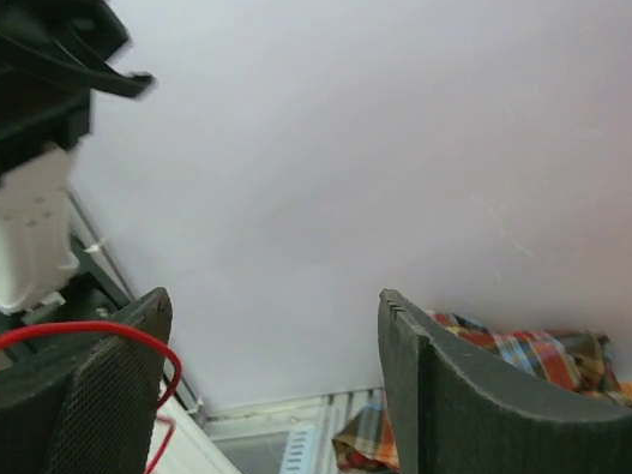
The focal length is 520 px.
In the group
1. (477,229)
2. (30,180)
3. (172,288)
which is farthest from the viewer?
(172,288)

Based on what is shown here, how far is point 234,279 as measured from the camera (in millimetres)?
688

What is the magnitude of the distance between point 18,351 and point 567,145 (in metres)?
0.536

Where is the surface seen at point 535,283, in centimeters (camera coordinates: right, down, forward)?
(25.7, 5.5, 61.3)

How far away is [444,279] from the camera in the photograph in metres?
0.631

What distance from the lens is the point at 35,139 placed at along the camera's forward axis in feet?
0.818

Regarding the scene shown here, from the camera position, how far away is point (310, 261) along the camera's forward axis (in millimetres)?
654

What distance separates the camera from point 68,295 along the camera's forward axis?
412mm

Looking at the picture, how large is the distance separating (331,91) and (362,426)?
15.41 inches

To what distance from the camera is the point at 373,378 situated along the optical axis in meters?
0.727

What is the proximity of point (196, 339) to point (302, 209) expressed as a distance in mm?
278

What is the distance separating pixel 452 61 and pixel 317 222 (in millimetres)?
234

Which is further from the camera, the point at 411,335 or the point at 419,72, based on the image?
the point at 419,72

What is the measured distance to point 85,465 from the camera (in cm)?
8.7

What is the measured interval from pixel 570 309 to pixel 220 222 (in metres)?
0.436

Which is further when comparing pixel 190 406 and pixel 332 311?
pixel 190 406

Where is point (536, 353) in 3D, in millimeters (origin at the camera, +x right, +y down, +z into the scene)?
(214, 113, 509)

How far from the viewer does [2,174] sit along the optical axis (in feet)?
0.830

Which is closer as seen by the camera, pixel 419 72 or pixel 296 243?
pixel 419 72

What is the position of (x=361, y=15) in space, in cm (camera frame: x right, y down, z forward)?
(4.4, -21.8, 50.7)

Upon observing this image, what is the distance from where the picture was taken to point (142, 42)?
0.554m

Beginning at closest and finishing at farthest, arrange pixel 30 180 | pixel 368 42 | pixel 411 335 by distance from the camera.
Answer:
pixel 411 335, pixel 30 180, pixel 368 42

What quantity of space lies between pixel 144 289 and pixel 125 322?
64.9cm
